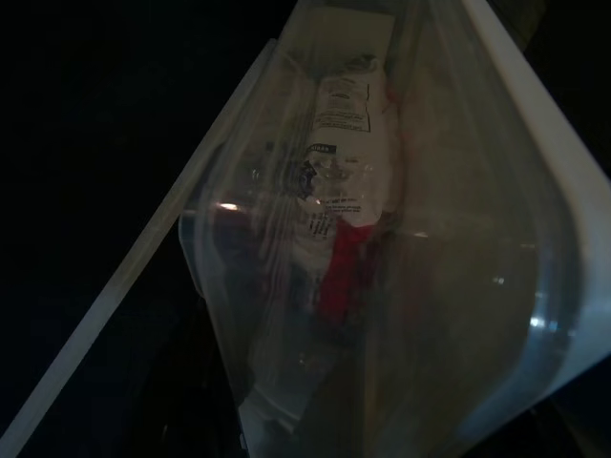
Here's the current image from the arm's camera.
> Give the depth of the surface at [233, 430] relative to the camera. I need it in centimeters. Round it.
8 centimeters or so.
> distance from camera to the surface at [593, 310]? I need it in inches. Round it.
I'd estimate 3 inches.
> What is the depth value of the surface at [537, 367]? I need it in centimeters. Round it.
Maybe 9 centimeters.
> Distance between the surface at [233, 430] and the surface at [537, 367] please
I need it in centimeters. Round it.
Around 7 centimeters, point to point.
